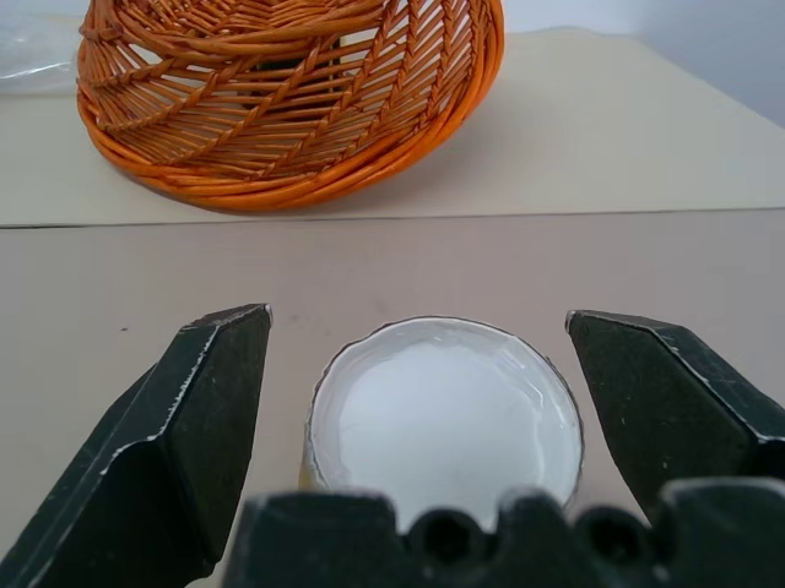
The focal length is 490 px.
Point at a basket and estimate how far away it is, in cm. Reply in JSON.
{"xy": [236, 104], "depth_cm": 23.9}
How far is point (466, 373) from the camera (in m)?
0.10
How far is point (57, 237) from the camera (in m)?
0.24
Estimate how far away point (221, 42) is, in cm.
22.2
